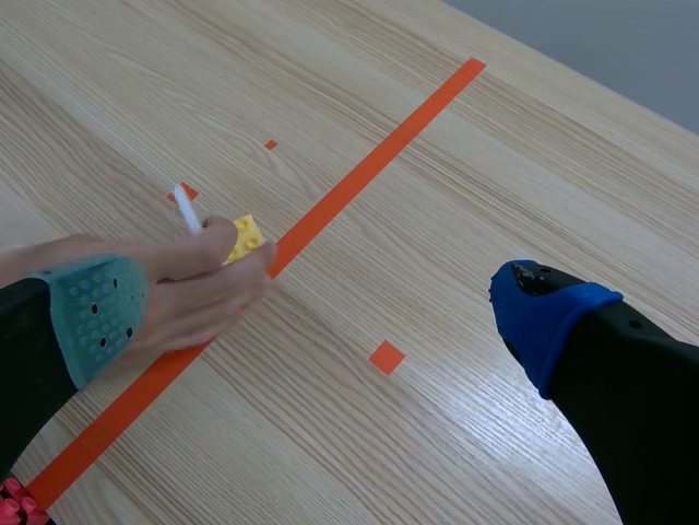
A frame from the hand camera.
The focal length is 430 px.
What's the distance to the point at (222, 41) from the camera position? Use centimeters. 44.5 cm
distance camera the point at (27, 335)
Use centimeters. 7.8 cm
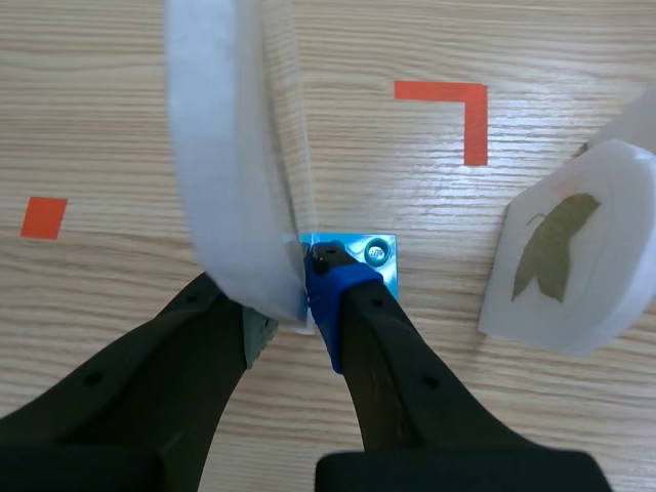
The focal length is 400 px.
What's the distance to the leaf tile at pixel (563, 257) from the camera position? Use centimeters. 11.9 cm
distance camera the small blue square at pixel (375, 253)
Use centimeters. 15.8 cm
